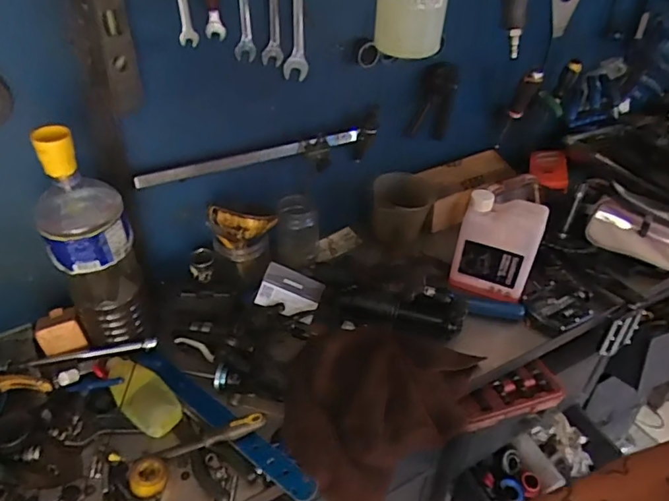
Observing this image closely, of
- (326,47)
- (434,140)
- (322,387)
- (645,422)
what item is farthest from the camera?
(645,422)

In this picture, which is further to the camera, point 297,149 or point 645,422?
point 645,422

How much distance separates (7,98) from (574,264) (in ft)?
2.930

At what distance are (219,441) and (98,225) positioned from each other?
0.996ft

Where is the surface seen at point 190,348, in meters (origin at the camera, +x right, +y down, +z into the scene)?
(-0.221, 0.150, 0.784)

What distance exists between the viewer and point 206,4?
2.078 ft

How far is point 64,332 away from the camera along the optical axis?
73.5 cm

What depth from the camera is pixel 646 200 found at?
934mm

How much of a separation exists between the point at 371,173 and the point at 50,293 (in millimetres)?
581

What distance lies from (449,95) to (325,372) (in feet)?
1.943

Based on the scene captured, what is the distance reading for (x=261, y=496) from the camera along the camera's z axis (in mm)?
611

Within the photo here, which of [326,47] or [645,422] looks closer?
[326,47]

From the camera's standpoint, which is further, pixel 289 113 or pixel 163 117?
pixel 289 113

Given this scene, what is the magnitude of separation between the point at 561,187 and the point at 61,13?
3.023 ft

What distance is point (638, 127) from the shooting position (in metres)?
1.186

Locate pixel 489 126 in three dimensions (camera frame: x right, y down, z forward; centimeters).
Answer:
(31.5, -25.1, 103.7)

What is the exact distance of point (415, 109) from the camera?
929 mm

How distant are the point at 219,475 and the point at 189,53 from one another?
53.8 cm

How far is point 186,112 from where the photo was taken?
2.336 ft

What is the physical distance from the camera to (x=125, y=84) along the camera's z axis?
0.638 meters

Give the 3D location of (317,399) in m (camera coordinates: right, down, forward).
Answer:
(-0.022, 0.191, 0.655)

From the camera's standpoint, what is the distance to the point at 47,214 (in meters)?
0.625

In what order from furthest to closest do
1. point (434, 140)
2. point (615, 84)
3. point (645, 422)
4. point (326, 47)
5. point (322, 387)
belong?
point (645, 422) → point (615, 84) → point (434, 140) → point (326, 47) → point (322, 387)
